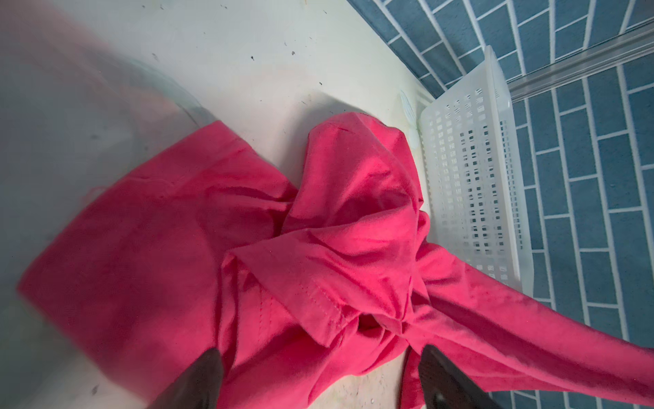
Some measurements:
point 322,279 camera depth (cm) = 13.1
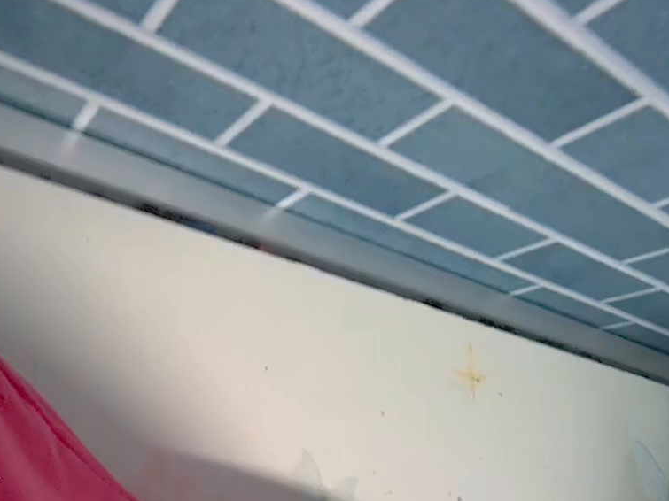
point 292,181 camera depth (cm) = 33.2
